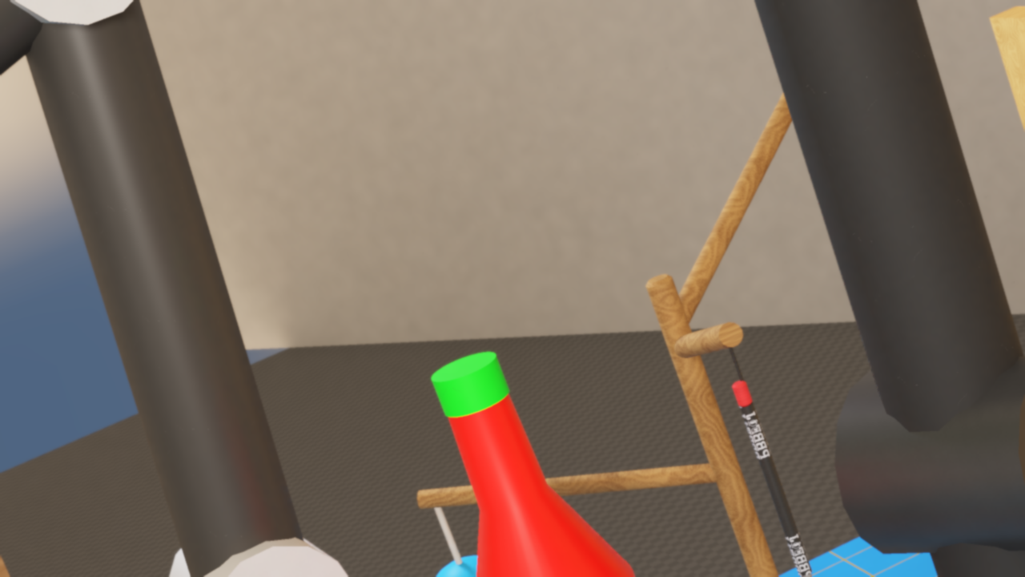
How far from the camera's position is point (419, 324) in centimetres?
519.9

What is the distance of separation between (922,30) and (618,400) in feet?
10.845

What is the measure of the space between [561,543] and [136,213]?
25.6 cm

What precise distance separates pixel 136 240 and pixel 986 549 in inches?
16.31

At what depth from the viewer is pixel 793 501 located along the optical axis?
11.058ft

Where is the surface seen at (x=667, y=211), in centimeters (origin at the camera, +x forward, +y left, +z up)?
(438.9, -31.9, 15.8)

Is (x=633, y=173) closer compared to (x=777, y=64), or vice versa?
(x=777, y=64)

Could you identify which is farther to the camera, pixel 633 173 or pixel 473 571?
pixel 633 173

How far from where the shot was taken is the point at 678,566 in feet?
10.783

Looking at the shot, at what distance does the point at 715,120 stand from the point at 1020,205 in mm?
690

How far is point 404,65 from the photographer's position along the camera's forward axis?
4.810 metres

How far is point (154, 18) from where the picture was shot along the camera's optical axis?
5.470 metres

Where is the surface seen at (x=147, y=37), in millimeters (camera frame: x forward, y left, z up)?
(1007, 172, 119)

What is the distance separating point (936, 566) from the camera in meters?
0.974

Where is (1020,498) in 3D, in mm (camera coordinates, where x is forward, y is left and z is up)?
(905, -216, -89)

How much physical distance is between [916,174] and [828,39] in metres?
0.069

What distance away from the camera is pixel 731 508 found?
1160mm

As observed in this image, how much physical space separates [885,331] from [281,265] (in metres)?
4.667

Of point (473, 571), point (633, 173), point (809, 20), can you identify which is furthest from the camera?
point (633, 173)

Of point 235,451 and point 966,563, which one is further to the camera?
point 235,451

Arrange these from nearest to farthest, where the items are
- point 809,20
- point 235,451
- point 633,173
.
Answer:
point 809,20 → point 235,451 → point 633,173

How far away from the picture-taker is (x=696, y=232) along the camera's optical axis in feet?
14.281

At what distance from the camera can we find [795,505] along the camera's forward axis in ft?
10.998
